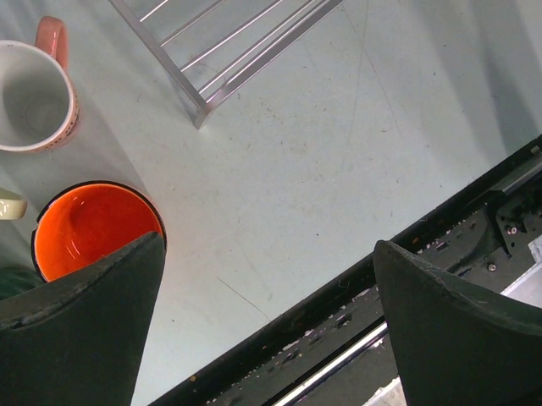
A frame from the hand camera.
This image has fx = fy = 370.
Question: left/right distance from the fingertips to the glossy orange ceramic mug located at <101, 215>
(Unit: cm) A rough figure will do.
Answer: Should be 15 centimetres to the left.

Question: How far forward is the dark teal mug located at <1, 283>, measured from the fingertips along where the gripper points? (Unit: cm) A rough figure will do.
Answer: About 4 centimetres along the axis.

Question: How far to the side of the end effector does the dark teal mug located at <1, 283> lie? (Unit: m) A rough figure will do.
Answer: From here, 0.20 metres to the left.

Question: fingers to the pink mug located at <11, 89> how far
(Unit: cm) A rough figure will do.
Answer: Looks like 25 centimetres.

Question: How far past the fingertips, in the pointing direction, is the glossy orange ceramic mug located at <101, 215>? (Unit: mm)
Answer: The glossy orange ceramic mug located at <101, 215>: 118 millimetres.

